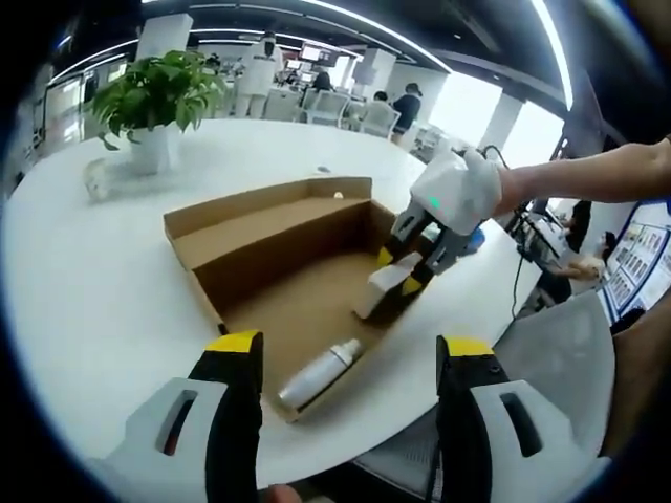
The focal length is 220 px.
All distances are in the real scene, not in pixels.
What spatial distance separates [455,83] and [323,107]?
4267 millimetres

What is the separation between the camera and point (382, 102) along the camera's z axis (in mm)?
2791

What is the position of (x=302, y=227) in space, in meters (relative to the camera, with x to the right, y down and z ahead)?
(-0.051, -0.019, 0.265)

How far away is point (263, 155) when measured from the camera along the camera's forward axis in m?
0.587

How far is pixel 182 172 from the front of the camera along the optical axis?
0.415 metres

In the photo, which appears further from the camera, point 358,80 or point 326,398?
point 358,80

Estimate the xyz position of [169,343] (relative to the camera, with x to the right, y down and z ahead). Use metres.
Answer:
(-0.199, 0.112, 0.173)

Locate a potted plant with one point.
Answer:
[157,105]

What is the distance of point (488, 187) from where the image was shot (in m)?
0.150

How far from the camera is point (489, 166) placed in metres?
0.148

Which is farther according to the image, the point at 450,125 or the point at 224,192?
the point at 450,125

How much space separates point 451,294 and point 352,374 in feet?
0.825

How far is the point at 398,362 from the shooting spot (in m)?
0.254

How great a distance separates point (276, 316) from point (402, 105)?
12.279ft

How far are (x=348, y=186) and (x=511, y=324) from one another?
45.3 centimetres

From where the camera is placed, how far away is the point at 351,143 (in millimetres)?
951

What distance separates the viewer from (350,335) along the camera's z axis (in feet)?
0.864

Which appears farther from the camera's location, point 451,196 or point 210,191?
point 210,191
